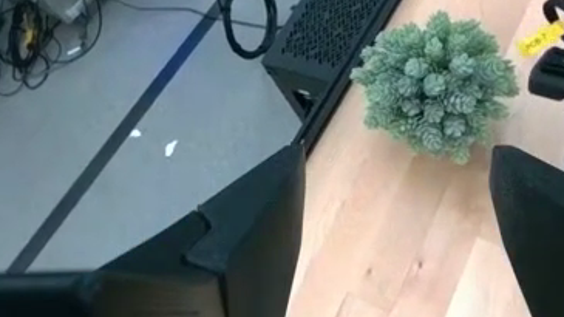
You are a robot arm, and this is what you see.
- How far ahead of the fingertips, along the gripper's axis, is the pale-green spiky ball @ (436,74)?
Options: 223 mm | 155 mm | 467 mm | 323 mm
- 323 mm
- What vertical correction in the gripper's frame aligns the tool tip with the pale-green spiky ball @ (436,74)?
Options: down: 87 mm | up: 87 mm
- down: 87 mm
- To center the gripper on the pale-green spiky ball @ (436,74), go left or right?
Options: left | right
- right
